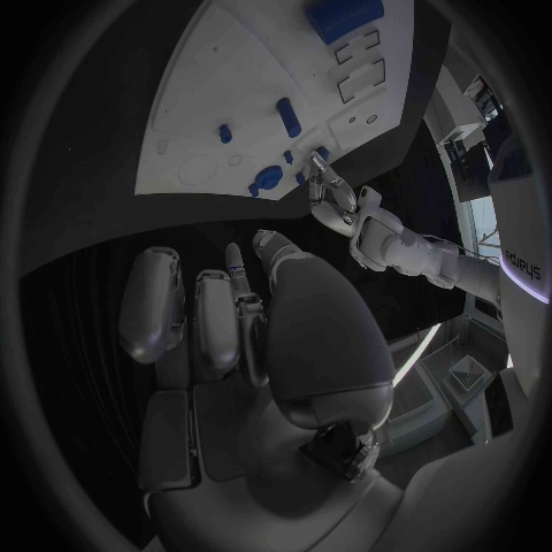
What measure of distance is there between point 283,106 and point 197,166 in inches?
5.51

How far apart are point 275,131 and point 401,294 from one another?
1230 mm

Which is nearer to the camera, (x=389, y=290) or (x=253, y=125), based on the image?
(x=253, y=125)

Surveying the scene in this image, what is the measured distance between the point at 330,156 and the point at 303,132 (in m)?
0.14

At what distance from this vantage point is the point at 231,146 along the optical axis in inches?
6.92

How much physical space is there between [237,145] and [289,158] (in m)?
0.11

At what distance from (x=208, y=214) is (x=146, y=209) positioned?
0.17m

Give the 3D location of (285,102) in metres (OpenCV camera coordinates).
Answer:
(0.015, -0.156, 0.132)

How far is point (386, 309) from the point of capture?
3.207 feet

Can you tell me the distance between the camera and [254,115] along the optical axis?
0.464 feet

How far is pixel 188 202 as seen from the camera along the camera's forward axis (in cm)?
27.2

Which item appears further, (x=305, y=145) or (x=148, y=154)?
(x=305, y=145)

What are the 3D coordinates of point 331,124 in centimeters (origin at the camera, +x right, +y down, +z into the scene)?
(9.9, -20.2, 20.0)

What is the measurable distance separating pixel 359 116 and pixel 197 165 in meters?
0.28

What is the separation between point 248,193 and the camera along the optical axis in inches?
13.79

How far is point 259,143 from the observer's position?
0.19 m

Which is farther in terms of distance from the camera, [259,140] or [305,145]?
[305,145]

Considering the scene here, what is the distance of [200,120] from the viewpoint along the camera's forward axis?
0.12m

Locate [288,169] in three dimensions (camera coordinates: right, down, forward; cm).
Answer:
(3.6, -19.1, 31.6)

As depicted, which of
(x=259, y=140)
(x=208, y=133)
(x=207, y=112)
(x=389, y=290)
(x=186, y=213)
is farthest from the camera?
(x=389, y=290)

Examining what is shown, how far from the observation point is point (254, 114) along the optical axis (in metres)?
0.14

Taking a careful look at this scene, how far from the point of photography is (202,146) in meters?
0.17

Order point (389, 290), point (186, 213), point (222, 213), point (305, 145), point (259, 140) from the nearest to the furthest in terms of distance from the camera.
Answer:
point (259, 140) → point (305, 145) → point (186, 213) → point (222, 213) → point (389, 290)
